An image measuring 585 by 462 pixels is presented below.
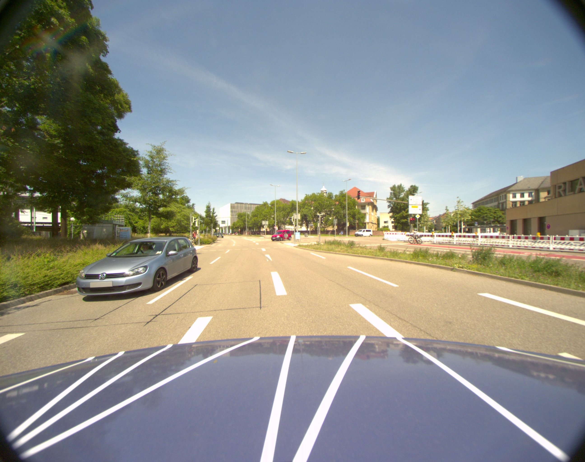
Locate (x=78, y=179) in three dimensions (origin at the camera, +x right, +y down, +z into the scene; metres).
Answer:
(-13.26, -3.30, 12.66)

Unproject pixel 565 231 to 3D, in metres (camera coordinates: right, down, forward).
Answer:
(26.36, -0.17, 19.96)

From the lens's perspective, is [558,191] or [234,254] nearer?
[234,254]

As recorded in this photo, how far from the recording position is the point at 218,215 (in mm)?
43378

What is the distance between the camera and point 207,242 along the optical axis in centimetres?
2707

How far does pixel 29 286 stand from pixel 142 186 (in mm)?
7292

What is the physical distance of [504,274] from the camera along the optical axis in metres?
6.29

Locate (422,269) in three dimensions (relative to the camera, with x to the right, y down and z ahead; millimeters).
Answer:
(5084, 1413, 8085)

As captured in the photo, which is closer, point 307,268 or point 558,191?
point 307,268

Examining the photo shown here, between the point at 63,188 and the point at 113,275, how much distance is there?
13.4 metres

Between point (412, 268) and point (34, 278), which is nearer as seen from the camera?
point (34, 278)

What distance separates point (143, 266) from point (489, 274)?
10313 millimetres

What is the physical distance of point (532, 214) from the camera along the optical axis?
2458 centimetres

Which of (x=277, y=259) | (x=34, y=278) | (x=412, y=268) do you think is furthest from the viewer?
(x=277, y=259)

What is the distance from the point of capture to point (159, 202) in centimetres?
1263

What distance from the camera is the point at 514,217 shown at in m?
28.1

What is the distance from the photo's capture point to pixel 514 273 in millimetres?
6385

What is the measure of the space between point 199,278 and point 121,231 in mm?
22949

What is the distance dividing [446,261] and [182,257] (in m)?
10.5

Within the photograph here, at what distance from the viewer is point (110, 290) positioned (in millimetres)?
4797

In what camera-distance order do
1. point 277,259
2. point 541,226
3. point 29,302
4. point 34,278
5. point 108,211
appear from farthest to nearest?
point 541,226 > point 108,211 > point 277,259 > point 34,278 > point 29,302

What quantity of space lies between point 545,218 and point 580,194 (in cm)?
506

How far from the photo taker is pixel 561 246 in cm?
1594
